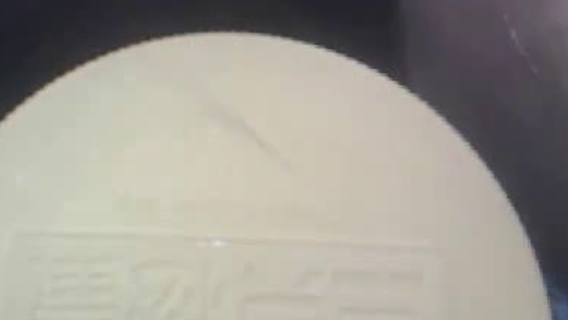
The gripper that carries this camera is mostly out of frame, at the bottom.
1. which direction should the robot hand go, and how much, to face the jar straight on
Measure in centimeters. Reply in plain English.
Aiming the tool tip at the jar without moving forward requires 0.0 cm left and 2.8 cm up.
